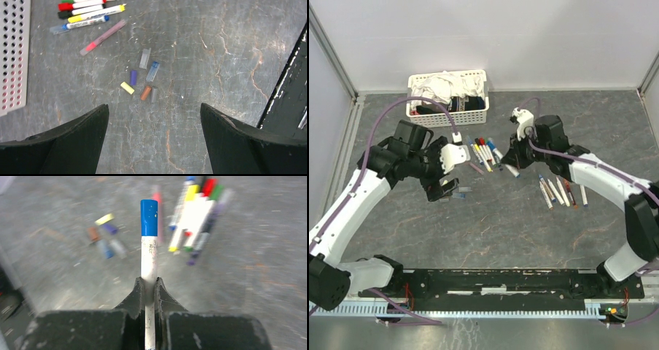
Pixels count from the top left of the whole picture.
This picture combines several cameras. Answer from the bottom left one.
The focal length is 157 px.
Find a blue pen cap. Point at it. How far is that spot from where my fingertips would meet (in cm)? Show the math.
Where the fingertips would meet: pixel (151, 281), depth ≈ 15.0 cm
Blue pen cap: pixel (149, 217), depth ≈ 13.4 cm
Ahead = object depth − fingertip depth = 13.4 − 15.0 = -1.6 cm
Right of the fingertips ≈ -0.1 cm
Down from the fingertips ≈ -5.6 cm
Total distance = √(ahead² + right² + down²) = √((-1.6)² + (-0.1)² + (-5.6)²) = 5.8 cm
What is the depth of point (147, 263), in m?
0.138
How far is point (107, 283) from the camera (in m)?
0.315
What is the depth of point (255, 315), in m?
0.230
